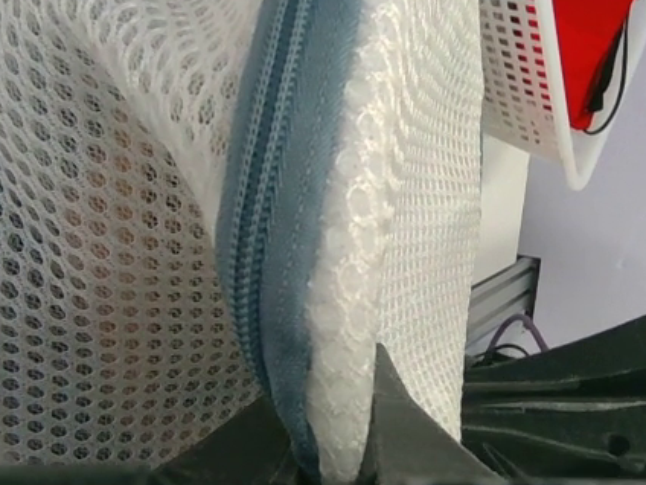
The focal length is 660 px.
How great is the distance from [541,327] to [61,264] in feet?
2.522

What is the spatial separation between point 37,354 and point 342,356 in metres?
0.078

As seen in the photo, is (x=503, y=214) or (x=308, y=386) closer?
(x=308, y=386)

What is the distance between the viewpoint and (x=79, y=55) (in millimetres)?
110

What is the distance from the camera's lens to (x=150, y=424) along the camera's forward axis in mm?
135

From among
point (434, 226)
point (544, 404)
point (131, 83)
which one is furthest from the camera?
point (544, 404)

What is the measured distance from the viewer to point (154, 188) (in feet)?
0.382

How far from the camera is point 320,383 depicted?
0.077 metres

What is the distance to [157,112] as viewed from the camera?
99mm

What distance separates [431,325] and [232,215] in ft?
0.347

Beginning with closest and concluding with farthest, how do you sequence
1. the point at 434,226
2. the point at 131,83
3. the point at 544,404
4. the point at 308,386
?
the point at 308,386 < the point at 131,83 < the point at 434,226 < the point at 544,404

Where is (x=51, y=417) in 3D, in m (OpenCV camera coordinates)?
(-0.054, 0.035, 0.134)

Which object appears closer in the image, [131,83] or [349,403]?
[349,403]

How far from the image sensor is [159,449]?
0.136 meters

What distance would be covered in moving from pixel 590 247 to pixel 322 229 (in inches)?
29.53

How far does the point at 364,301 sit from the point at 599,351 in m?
0.191

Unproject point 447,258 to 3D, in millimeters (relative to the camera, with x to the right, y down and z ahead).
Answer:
(35, 5, 185)

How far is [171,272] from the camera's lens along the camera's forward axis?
12.2 centimetres

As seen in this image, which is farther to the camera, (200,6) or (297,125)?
(200,6)

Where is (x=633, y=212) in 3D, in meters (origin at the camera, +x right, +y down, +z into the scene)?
(0.349, -0.034, 0.718)

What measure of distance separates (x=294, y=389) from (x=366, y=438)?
0.014m

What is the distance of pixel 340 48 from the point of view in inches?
3.17

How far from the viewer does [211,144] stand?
0.092 meters
